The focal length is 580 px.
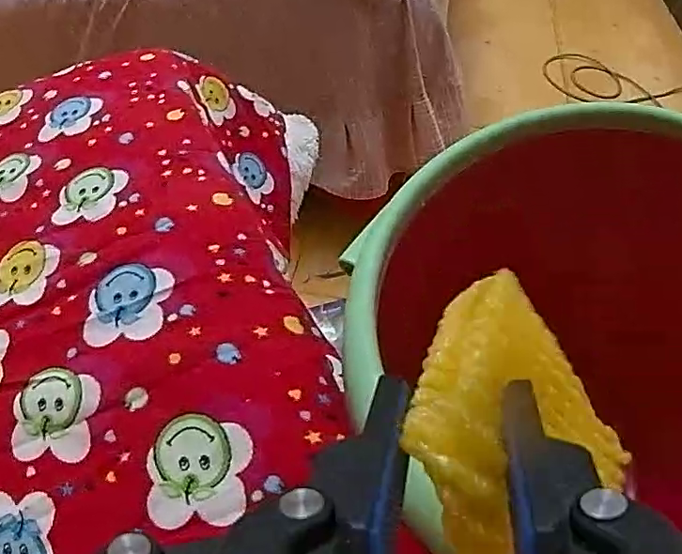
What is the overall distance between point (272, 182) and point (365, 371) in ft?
0.809

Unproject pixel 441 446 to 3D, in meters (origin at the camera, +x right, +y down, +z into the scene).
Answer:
(0.017, 0.030, 0.099)

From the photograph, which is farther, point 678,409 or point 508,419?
point 678,409

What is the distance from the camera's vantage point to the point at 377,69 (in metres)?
0.732

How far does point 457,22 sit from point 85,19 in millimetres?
1121

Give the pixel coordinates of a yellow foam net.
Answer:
[493,341]

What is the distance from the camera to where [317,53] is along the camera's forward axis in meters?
0.721

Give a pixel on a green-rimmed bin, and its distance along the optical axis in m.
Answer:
(568,115), 0.257 m

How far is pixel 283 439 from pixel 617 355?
9.99 inches

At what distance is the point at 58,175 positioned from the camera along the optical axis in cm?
26.4

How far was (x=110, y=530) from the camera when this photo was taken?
6.31 inches

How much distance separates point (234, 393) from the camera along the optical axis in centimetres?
18.7

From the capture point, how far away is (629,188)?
0.274 m

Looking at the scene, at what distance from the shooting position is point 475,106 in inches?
49.53

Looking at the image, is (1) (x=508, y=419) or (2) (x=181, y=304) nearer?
(1) (x=508, y=419)

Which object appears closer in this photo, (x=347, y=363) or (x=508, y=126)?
(x=347, y=363)

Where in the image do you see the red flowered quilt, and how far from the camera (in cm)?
(52,284), 22.0 cm

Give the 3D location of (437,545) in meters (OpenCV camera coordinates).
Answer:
(0.024, 0.077, 0.152)

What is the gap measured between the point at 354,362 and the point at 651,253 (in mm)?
201

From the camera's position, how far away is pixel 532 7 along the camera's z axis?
64.12 inches
